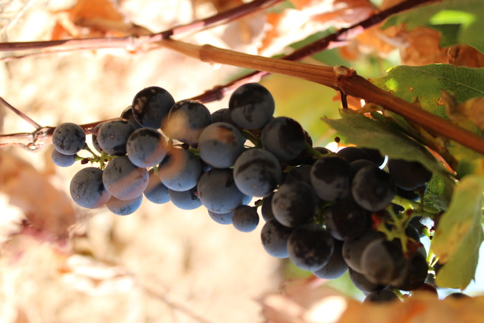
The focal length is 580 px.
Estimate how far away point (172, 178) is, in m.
0.187
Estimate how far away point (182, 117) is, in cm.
18.7
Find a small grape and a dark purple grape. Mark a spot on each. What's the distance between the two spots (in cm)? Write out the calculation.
Small grape: at (257, 172), depth: about 17.5 cm
Dark purple grape: at (310, 247), depth: about 17.1 cm
Difference in the image plane: about 2.7 cm
Depth difference = 17.5 - 17.1 = 0.4 cm
Distance = sqrt(difference in the image plane^2 + depth difference^2) = sqrt(2.7^2 + 0.4^2) = 2.7 cm
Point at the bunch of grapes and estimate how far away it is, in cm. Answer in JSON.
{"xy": [265, 169], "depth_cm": 17.6}
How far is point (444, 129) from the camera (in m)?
0.175
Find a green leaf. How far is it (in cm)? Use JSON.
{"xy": [382, 139], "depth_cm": 17.3}
